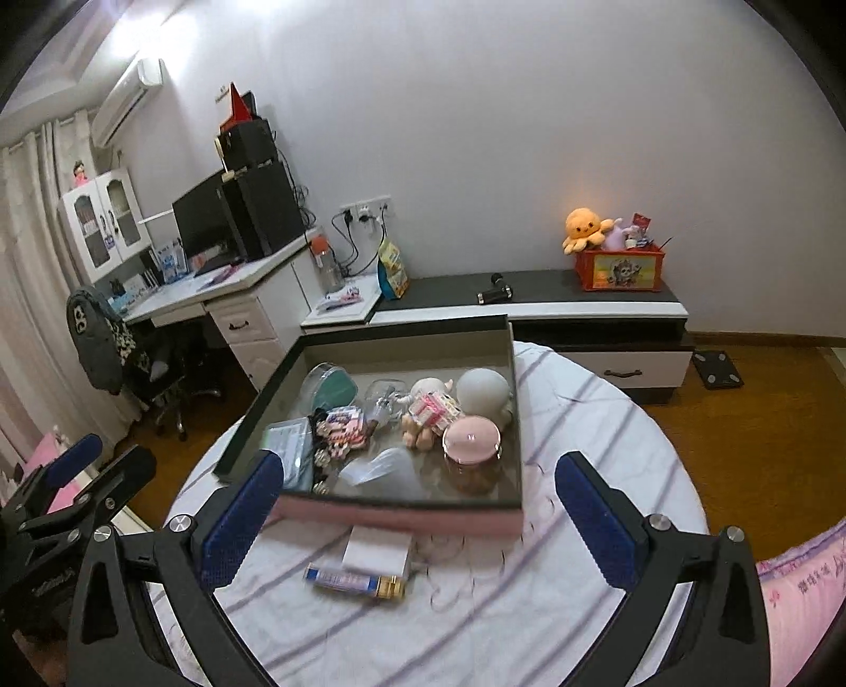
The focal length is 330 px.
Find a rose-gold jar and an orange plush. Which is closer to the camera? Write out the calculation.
Rose-gold jar: at (471, 439), depth ≈ 23.6 cm
Orange plush: at (582, 225), depth ≈ 94.4 cm
Comparison: 23.6 < 94.4
Answer: rose-gold jar
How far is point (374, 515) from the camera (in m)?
0.22
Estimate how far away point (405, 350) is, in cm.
40.7
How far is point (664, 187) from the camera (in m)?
0.86
